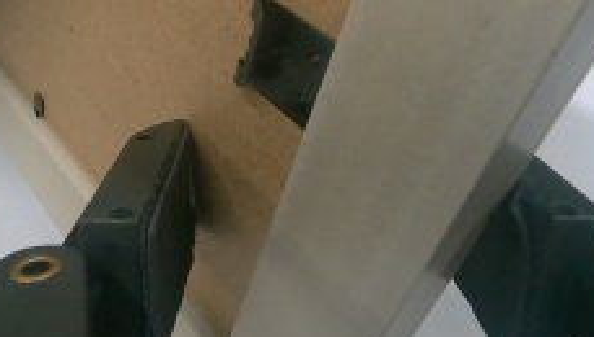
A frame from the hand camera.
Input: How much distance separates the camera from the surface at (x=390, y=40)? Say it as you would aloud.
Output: Six centimetres
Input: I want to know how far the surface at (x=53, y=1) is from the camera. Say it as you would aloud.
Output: Thirteen centimetres
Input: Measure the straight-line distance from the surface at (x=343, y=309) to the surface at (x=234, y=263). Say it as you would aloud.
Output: Three centimetres
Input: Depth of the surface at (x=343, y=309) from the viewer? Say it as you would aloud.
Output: Eight centimetres
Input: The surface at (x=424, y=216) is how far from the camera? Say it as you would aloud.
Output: Seven centimetres
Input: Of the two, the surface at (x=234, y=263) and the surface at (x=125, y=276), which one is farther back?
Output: The surface at (x=234, y=263)
